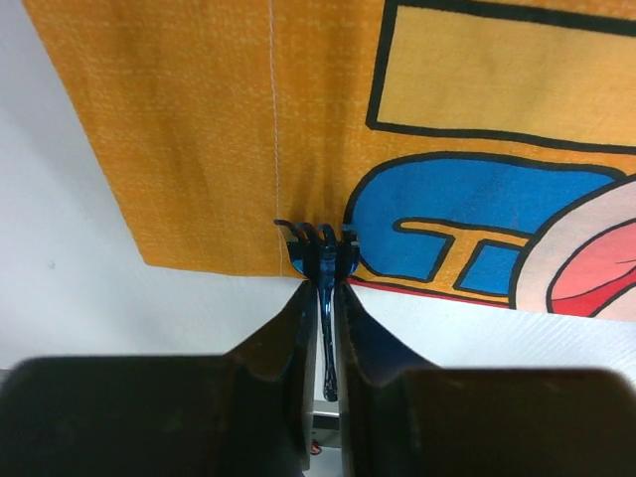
- Distance from camera to the spot at (x=428, y=281): does it exceed 6 centimetres? Answer yes or no.
- Yes.
- Find the depth of the spot at (x=121, y=165). In centimetres, please.
- Roughly 10.4 centimetres.
- What's the z-distance of the spot at (x=311, y=269) from the camera? In centimetres, please.
- Roughly 12.6 centimetres.
- i need the depth for the spot at (x=279, y=255)
In centimetres, please.
- Roughly 13.3 centimetres.
- What distance is the spot at (x=133, y=68) from the camera at? In centimetres, please.
- Roughly 8.1 centimetres.
